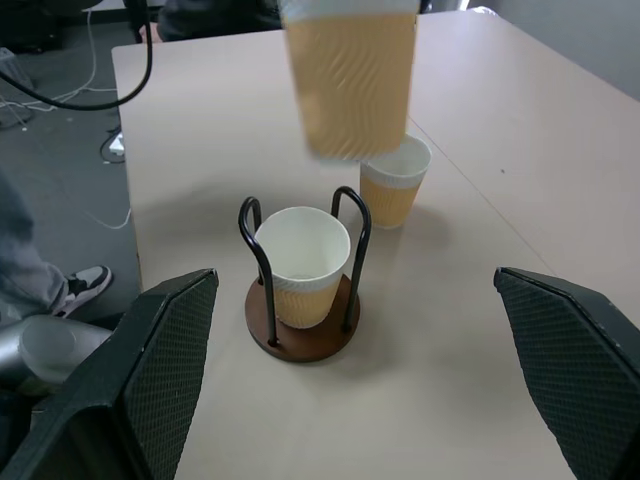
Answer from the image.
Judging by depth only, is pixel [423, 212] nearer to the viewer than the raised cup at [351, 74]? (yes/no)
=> No
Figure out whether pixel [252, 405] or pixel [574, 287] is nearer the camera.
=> Pixel [574, 287]
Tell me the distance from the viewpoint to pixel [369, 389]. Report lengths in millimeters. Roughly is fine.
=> 316mm
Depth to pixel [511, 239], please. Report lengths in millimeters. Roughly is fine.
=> 428mm
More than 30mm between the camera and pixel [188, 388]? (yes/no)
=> Yes
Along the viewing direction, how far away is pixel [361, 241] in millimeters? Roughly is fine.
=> 265mm
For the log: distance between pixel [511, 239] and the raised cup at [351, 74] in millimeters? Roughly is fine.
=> 326mm
